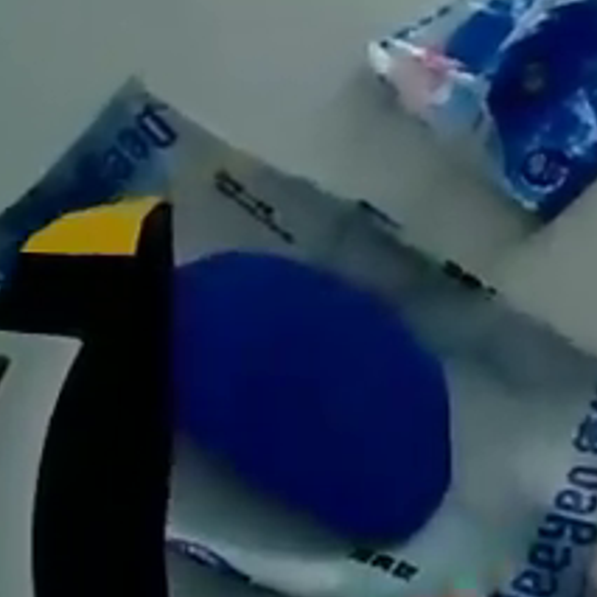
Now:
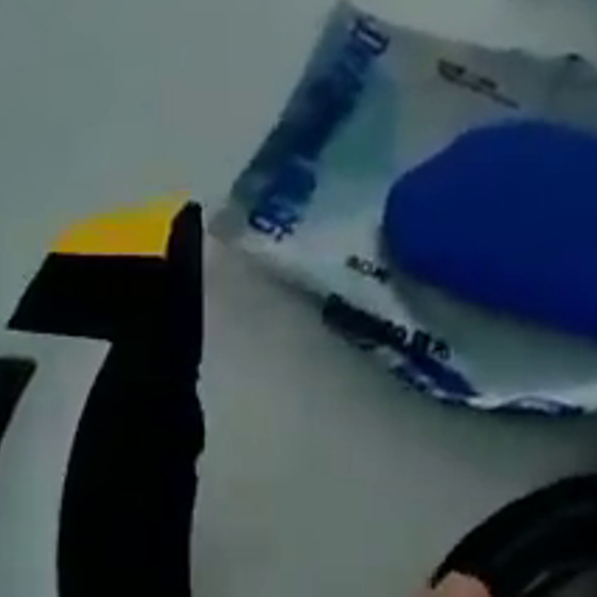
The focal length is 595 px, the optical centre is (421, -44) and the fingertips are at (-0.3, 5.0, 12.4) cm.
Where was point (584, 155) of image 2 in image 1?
[348, 315]
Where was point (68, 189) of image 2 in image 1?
out of view
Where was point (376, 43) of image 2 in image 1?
[163, 134]
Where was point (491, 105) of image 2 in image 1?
[265, 232]
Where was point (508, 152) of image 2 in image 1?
[267, 289]
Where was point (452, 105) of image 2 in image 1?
[223, 221]
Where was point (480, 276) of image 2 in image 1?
[208, 411]
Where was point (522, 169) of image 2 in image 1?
[278, 311]
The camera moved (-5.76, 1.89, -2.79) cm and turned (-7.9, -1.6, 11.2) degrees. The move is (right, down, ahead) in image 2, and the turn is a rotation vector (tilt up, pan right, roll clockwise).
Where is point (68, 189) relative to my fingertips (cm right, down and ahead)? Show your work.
In image 1: out of view, so can't triangulate
Depth ≈ 20.1 cm
Right of the camera ≈ -14.6 cm
Down from the camera ≈ 9.6 cm
From the fingertips = (right, down, depth) - fingertips = (-14.6, 9.6, 20.1) - (-0.3, 5.0, 12.4) = (-14.3, 4.6, 7.7) cm
Between the fingers? no
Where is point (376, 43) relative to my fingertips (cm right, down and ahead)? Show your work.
In image 1: (163, 134)
Lens distortion: too large to triangulate
Depth ≈ 23.1 cm
Right of the camera = (x - centre x) × depth / focal length = (376 - 421) × 23.1 / 595 = -1.7 cm
Down from the camera = (y - centre y) × depth / focal length = (43 - (-44)) × 23.1 / 595 = 3.4 cm
From the fingertips = (right, down, depth) - fingertips = (-1.7, 3.4, 23.1) - (-0.3, 5.0, 12.4) = (-1.4, -1.6, 10.7) cm
Between the fingers? no
